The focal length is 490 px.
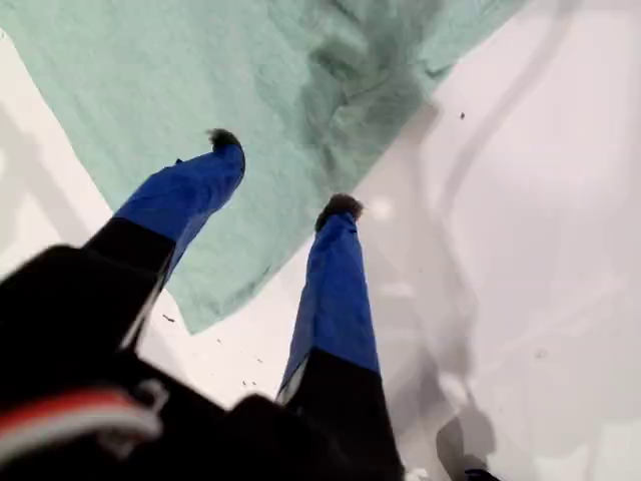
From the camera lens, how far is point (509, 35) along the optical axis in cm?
20.0

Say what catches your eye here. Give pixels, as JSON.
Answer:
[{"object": "pale green cloth", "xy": [151, 90]}]

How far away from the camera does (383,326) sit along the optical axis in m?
0.29

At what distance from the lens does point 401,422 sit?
0.31 metres
